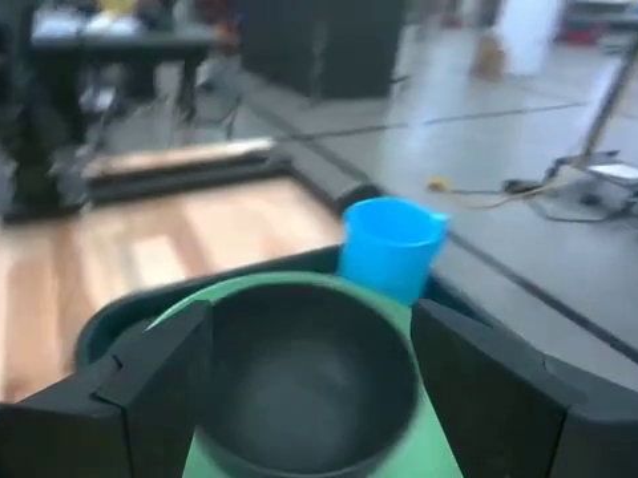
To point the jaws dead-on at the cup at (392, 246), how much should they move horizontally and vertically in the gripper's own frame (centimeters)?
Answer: Move the gripper 9.3 centimeters to the right and 7.9 centimeters down.
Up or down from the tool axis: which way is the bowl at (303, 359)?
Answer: It's down.
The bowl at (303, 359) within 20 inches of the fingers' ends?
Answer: yes
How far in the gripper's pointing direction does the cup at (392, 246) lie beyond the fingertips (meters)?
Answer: About 0.251 meters along the axis.
